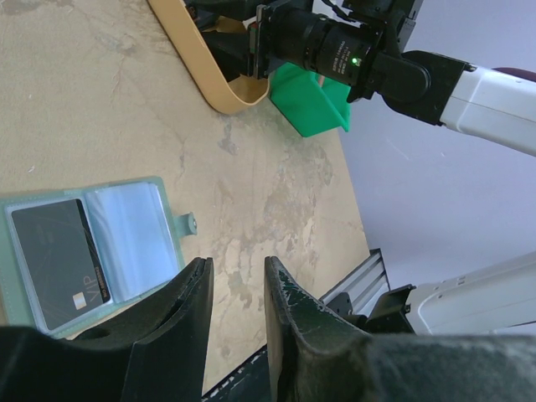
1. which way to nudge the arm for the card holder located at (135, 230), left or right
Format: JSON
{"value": "left"}
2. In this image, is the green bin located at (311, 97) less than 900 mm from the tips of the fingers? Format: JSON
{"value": true}
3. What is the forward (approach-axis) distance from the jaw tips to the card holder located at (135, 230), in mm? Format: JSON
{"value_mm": 113}
